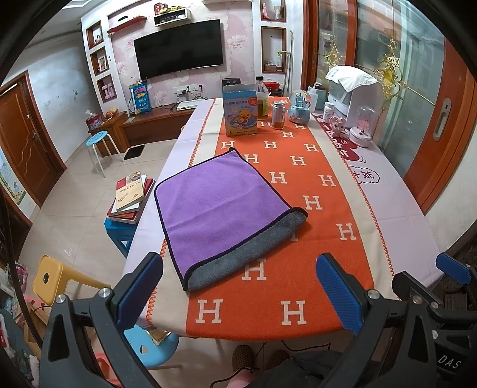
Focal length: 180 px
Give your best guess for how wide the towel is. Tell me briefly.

292 millimeters wide.

